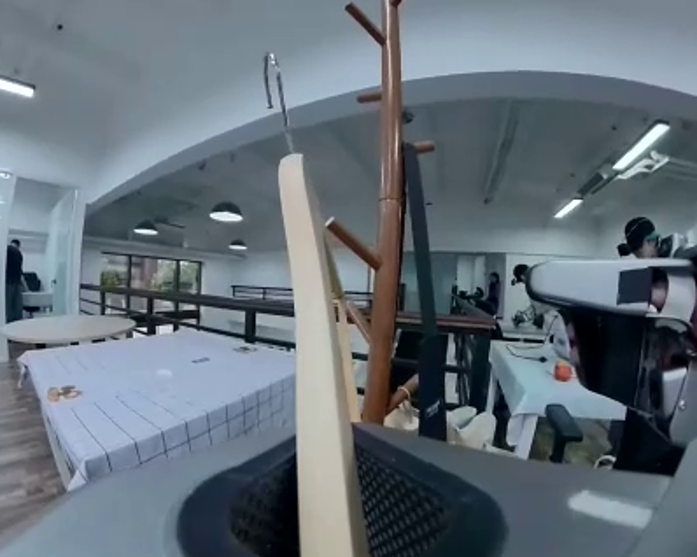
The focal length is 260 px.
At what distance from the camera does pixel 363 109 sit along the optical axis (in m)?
1.417

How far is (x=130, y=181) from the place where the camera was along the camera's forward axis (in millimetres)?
2176

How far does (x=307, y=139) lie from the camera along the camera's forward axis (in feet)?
12.328

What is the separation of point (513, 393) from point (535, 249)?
5.024 meters

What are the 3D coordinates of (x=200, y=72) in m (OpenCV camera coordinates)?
(-1.252, -1.849, 1.810)

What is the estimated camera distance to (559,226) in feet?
15.239

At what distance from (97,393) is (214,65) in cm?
248.6

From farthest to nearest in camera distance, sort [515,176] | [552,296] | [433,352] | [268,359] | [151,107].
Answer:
[515,176], [151,107], [268,359], [433,352], [552,296]

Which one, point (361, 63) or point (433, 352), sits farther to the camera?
point (361, 63)

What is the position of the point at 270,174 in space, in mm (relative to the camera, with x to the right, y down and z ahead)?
(-1378, -1902, 4503)

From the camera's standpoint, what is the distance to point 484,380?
40.61 inches

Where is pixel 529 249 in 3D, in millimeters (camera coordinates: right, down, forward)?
(3669, -621, 4864)

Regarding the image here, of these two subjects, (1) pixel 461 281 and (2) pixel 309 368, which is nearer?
(2) pixel 309 368

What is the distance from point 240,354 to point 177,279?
5.482 m

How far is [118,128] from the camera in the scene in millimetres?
2425

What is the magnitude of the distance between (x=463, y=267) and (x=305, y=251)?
5735mm

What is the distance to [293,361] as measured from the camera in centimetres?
114.5

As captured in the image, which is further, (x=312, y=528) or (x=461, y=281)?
(x=461, y=281)

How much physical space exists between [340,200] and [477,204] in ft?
9.502

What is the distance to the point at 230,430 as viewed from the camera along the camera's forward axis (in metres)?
0.657

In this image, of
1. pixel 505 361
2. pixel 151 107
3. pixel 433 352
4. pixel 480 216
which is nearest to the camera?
pixel 433 352

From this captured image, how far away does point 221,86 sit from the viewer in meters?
1.678

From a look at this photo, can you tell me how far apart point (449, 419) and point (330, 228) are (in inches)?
16.49
